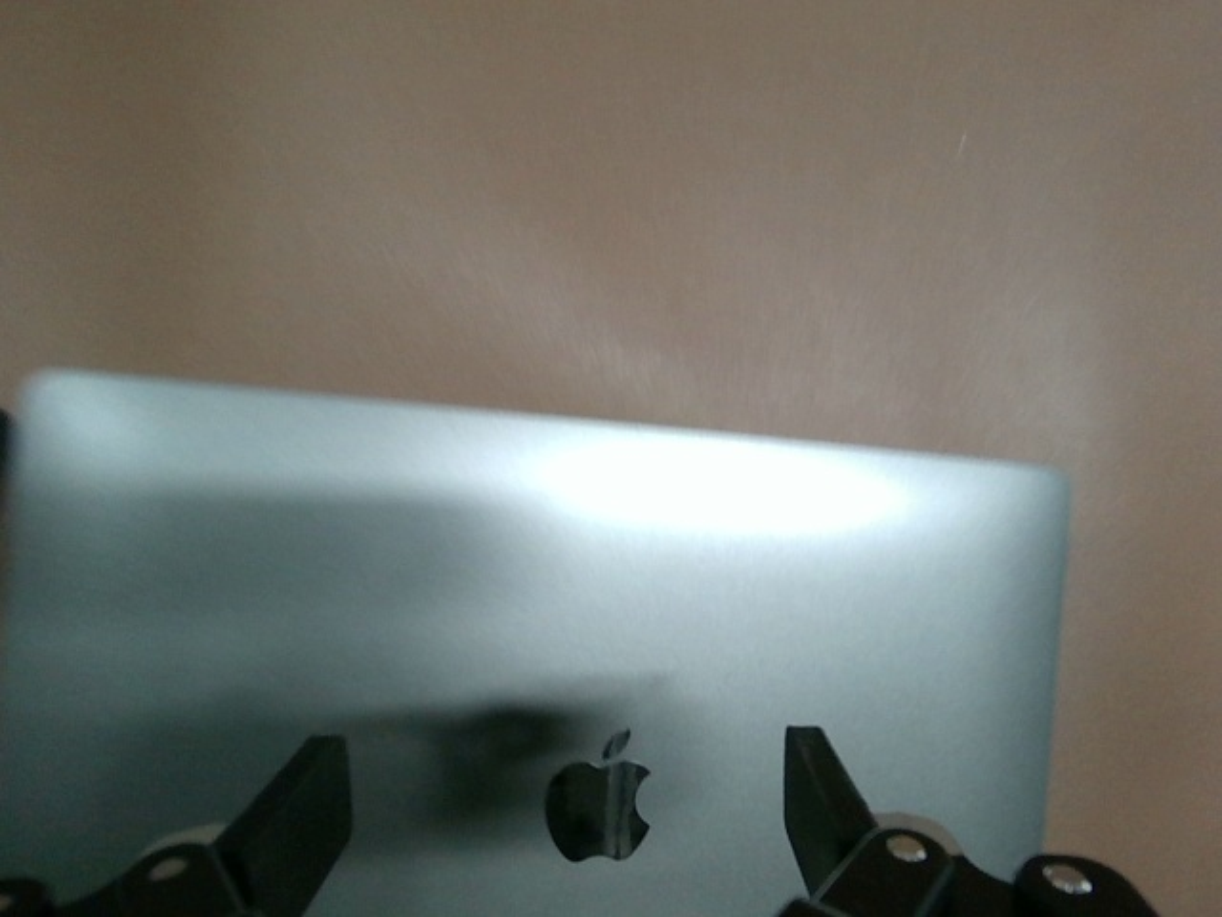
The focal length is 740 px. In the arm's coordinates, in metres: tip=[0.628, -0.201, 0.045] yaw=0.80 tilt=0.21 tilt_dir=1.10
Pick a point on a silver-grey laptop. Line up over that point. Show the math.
Silver-grey laptop: at (493, 597)
Where the gripper would land: (549, 684)
Error right in the image ≈ -0.014 m
Error up in the image ≈ 0.025 m
Image right, in the arm's axes = (cos(yaw), sin(yaw)) = (cos(0.80), sin(0.80)) = (0.697, 0.717)
Image up, in the arm's axes = (-sin(yaw), cos(yaw)) = (-0.717, 0.697)
Move = error right · image right + error up · image up = -0.014 · (0.697, 0.717) + 0.025 · (-0.717, 0.697) = (-0.028, 0.007) m
Goal = tip + move = (0.628, -0.201) + (-0.028, 0.007) = (0.600, -0.194) m
Distance to move = √((-0.028)² + 0.007²) = 0.029 m
Lined up to begin with (within 0.02 m)? 0.029 ≥ 0.02, so no
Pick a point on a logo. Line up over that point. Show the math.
Logo: at (596, 820)
Where the gripper would land: (549, 684)
Error right in the image ≈ 0.013 m
Error up in the image ≈ -0.039 m
Image right, in the arm's axes = (cos(yaw), sin(yaw)) = (cos(0.80), sin(0.80)) = (0.697, 0.717)
Image up, in the arm's axes = (-sin(yaw), cos(yaw)) = (-0.717, 0.697)
Move = error right · image right + error up · image up = 0.013 · (0.697, 0.717) + (-0.039) · (-0.717, 0.697) = (0.037, -0.018) m
Goal = tip + move = (0.628, -0.201) + (0.037, -0.018) = (0.665, -0.219) m
Distance to move = √(0.037² + (-0.018)²) = 0.041 m
Lined up to begin with (within 0.02 m)? 0.041 ≥ 0.02, so no
